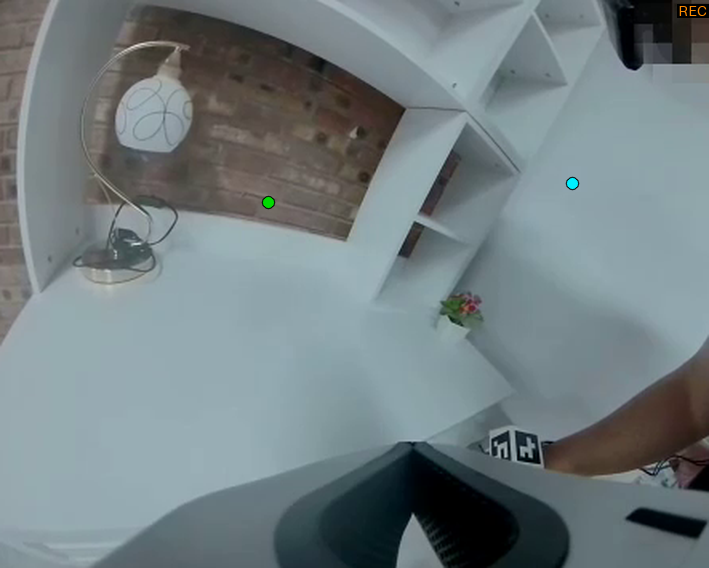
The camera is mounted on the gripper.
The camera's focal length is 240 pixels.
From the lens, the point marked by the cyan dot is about 23 in away.
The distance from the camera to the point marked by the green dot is 28 in.
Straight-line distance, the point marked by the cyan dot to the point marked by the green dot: 37 in.
